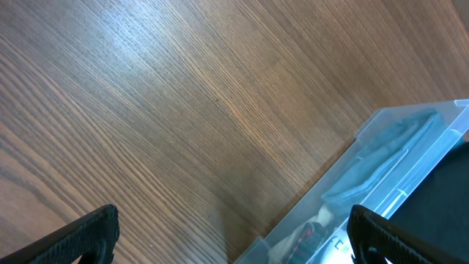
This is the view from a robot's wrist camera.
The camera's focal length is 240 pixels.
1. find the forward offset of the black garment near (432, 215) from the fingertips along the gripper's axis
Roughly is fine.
The axial distance from the jaws to the black garment near (432, 215) is 0.12 m.
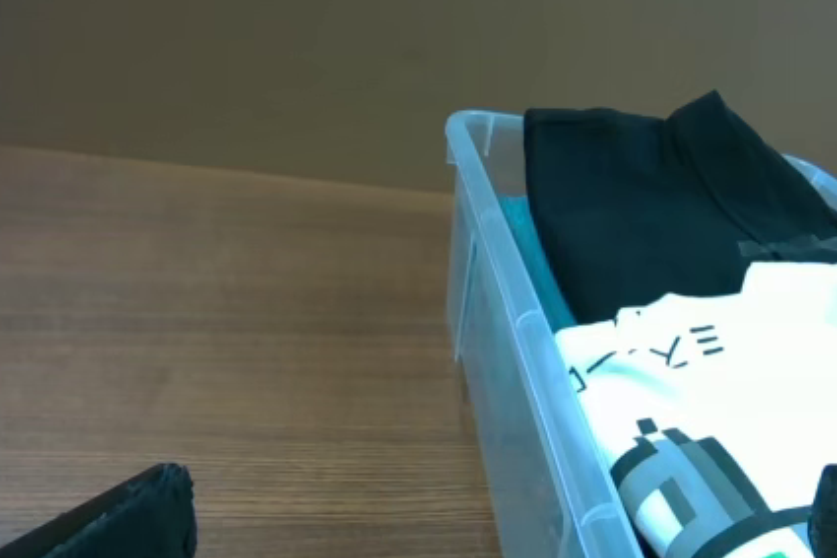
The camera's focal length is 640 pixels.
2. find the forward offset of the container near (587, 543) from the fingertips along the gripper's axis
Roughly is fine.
The axial distance from the jaws to the container near (587, 543) is 0.04 m.
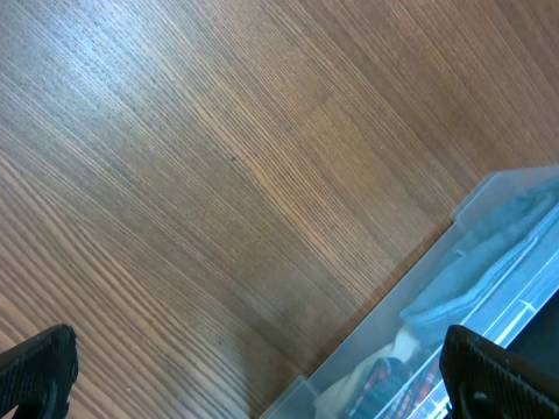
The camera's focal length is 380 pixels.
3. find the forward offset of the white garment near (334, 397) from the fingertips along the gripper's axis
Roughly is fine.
The axial distance from the jaws to the white garment near (334, 397) is 0.14 m.
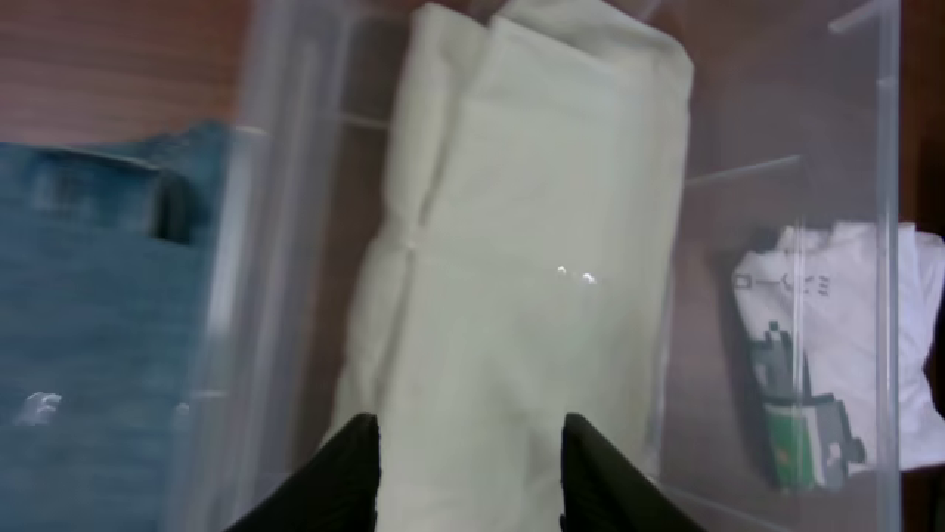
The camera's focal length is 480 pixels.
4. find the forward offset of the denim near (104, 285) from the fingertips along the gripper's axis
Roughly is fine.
The axial distance from the jaws to the denim near (104, 285) is 0.15 m.
